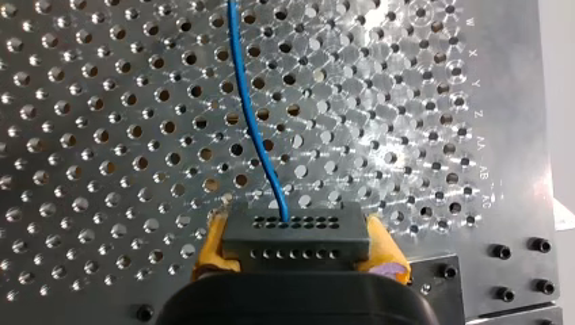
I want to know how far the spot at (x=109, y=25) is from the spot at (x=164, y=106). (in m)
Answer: 0.058 m.
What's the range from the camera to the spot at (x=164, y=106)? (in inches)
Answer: 10.0 in.
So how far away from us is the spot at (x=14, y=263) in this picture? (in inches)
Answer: 10.0 in.
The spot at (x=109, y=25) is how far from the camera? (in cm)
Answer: 24.9 cm.
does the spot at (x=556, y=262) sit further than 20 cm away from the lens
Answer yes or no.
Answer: Yes.
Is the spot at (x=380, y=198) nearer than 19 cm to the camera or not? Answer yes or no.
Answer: No.
